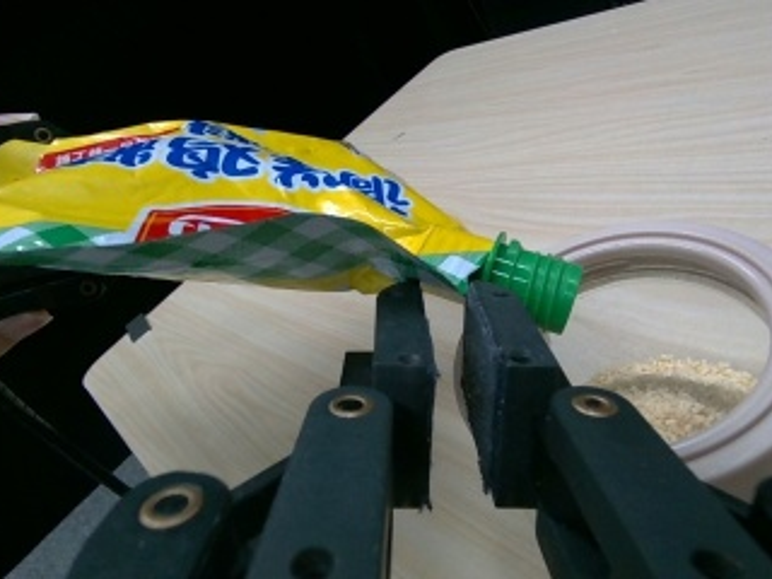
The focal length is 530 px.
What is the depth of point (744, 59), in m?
0.352
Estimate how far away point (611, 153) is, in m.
0.343
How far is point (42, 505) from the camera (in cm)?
109.4
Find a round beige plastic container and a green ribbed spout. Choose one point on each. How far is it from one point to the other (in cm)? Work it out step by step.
Round beige plastic container: pixel (770, 363), depth ≈ 9.7 cm
Green ribbed spout: pixel (531, 283), depth ≈ 10.7 cm
Difference across the image ≈ 4.5 cm
Depth difference = 10.7 - 9.7 = 1.0 cm
Total distance = √(difference across the image² + depth difference²) = √(4.5² + 1.0²) = 4.6 cm
